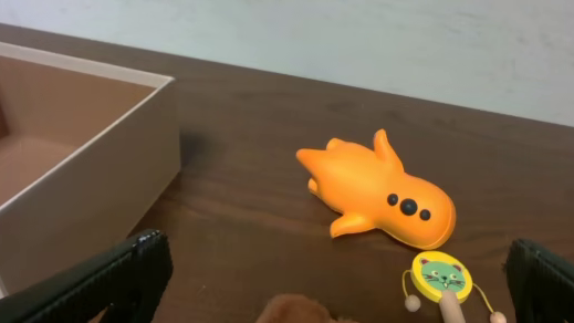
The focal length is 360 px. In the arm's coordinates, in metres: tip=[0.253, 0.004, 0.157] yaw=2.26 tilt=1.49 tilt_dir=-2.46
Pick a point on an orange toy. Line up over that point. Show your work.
Orange toy: at (384, 199)
Where the gripper would land: below the image
Gap right in the image ≈ 0.053 m
Gap up in the image ≈ 0.171 m
Image right, in the arm's axes = (cos(yaw), sin(yaw)) = (cos(2.26), sin(2.26)) = (-0.636, 0.772)
Image up, in the arm's axes = (-sin(yaw), cos(yaw)) = (-0.772, -0.636)
Move = gap right · image right + gap up · image up = 0.053 · (-0.636, 0.772) + 0.171 · (-0.772, -0.636) = (-0.166, -0.068) m
Goal = tip + move = (0.253, 0.004) + (-0.166, -0.068) = (0.087, -0.064) m
Length of the move = √((-0.166)² + (-0.068)²) = 0.179 m
Lined up before the move (within 0.02 m)? 0.179 ≥ 0.02, so no
